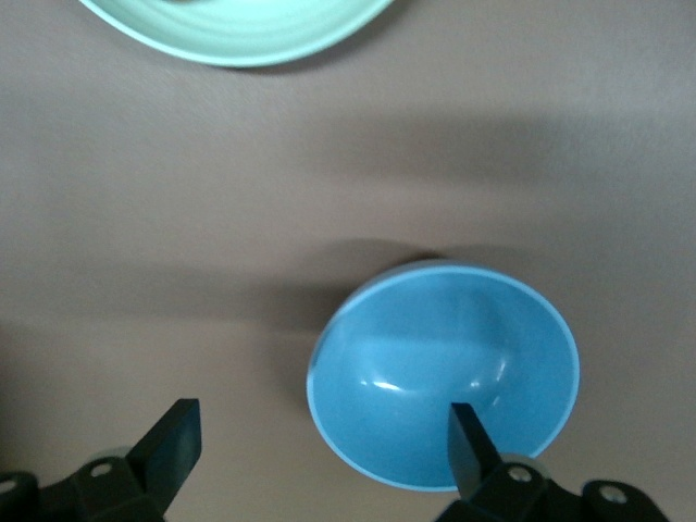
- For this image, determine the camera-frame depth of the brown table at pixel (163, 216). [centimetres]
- The depth is 23.9 centimetres.
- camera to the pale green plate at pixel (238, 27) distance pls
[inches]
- About 7.8 inches from the camera.
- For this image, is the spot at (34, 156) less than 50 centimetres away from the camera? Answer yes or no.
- yes
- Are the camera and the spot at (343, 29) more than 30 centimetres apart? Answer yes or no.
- no
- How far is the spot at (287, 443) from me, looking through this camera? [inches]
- The depth is 11.6 inches.
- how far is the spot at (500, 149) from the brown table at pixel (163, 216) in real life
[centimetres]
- About 19.0 centimetres apart.
